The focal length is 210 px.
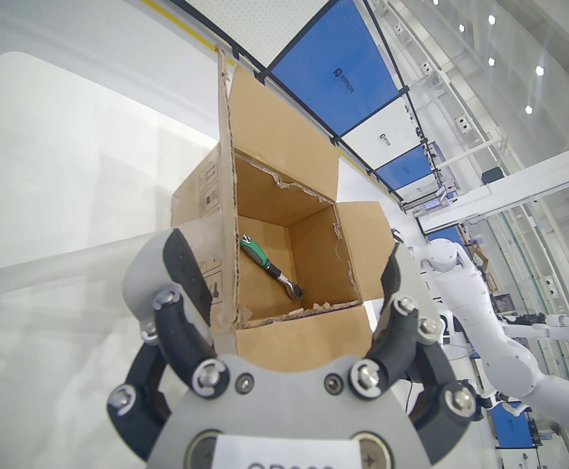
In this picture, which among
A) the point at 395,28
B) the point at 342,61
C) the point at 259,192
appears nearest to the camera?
the point at 259,192

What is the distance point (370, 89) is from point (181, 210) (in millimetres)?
2986

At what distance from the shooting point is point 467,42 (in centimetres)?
511.3

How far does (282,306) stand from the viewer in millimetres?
465

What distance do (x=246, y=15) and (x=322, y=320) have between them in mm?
2391

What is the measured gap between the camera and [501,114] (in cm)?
554.1

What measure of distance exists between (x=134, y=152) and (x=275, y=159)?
0.241 metres

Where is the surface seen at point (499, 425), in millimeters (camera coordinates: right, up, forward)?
(4900, -4496, 4244)

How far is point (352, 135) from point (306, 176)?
3223 millimetres

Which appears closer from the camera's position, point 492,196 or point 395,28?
point 395,28

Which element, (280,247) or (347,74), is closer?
(280,247)

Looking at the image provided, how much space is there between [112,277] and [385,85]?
125.76 inches

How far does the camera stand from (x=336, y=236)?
1.592 ft

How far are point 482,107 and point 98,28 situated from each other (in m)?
8.366

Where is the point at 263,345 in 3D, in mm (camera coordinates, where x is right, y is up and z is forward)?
(-29, -122, 230)

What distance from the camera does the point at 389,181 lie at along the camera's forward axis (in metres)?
4.643

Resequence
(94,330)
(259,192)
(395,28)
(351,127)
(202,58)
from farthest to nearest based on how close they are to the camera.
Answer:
(395,28), (351,127), (202,58), (259,192), (94,330)

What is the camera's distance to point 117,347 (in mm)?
246

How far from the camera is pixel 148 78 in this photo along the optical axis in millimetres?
1186

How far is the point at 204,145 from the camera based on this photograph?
1.553 ft

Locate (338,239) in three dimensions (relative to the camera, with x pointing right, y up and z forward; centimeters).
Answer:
(11.0, -1.1, 48.1)

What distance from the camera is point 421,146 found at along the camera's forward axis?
12.060 feet

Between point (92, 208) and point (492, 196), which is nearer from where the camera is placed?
point (92, 208)
